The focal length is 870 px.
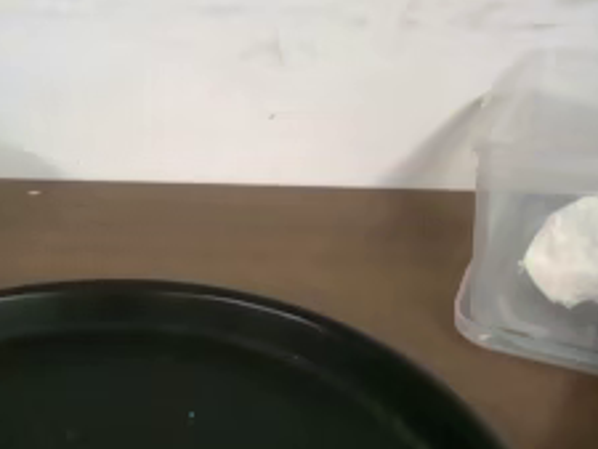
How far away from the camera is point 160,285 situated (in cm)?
46.1

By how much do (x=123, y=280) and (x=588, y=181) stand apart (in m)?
0.24

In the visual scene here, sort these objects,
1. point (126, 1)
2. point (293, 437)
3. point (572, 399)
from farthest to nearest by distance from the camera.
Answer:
point (126, 1) > point (572, 399) > point (293, 437)

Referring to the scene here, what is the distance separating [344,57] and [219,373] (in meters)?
0.27

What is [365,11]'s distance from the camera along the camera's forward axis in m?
0.59

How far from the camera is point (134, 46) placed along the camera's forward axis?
0.61m

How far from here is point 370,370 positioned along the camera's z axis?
0.41 metres

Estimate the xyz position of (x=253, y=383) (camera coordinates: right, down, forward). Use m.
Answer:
(-0.022, 0.077, 0.411)

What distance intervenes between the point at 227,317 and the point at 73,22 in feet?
0.90

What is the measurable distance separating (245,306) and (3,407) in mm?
132

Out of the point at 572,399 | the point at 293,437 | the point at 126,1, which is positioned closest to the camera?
the point at 293,437

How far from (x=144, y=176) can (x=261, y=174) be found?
8.9cm

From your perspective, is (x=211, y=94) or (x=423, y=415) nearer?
(x=423, y=415)

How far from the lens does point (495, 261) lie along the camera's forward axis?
43.5cm

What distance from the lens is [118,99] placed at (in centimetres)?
62.4

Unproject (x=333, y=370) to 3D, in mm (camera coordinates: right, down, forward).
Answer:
(15, 70, 417)

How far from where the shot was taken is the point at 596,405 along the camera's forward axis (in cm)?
41.2

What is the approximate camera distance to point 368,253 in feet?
1.79

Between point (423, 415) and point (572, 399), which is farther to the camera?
point (572, 399)

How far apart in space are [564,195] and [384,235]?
0.18 meters

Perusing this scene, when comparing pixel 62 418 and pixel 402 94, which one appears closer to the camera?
pixel 62 418

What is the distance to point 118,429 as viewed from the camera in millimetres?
379

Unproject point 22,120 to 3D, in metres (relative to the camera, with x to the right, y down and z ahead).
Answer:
(-0.209, -0.078, 0.636)
